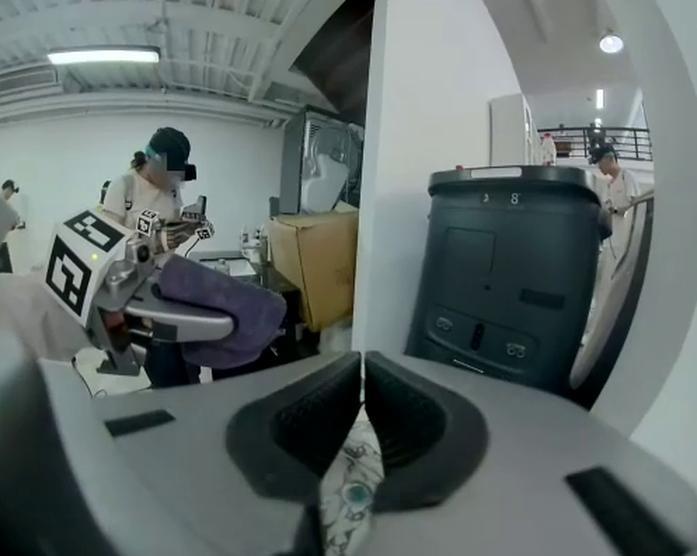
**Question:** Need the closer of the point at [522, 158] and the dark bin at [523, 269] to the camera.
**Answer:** The dark bin at [523, 269].

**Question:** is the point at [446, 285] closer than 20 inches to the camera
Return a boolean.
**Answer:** False

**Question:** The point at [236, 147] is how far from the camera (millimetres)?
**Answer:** 2615 millimetres.

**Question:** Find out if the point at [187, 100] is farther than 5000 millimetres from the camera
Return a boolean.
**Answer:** False

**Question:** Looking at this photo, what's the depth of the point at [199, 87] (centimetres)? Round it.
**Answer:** 187 centimetres.

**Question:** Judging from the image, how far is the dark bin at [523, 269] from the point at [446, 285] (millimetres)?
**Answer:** 235 millimetres.

